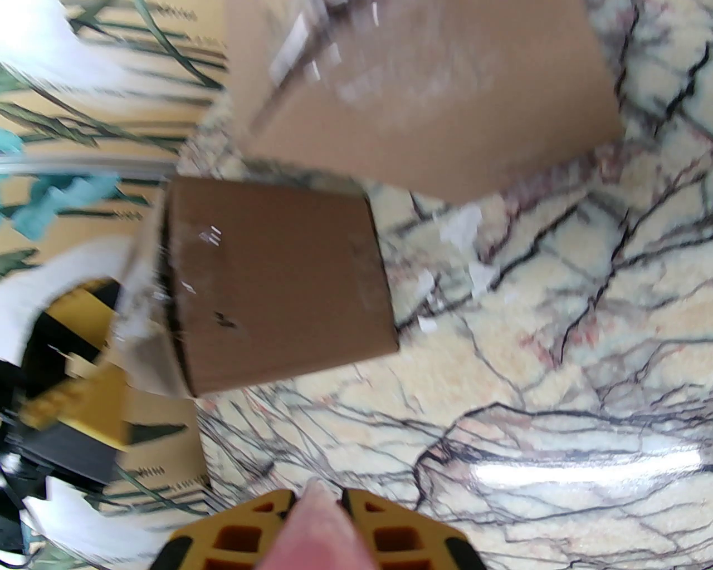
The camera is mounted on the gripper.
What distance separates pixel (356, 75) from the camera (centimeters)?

Approximately 9.7 centimeters.

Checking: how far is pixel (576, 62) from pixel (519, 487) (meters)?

Somewhere around 0.245 meters.

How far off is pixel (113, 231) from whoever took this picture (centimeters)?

70.8 centimeters.

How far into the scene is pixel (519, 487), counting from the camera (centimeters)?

Pixel (519, 487) sits about 19.6 centimeters away.

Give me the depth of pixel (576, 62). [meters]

Pixel (576, 62) sits about 0.087 meters away.

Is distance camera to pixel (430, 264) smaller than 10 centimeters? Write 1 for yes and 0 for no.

0

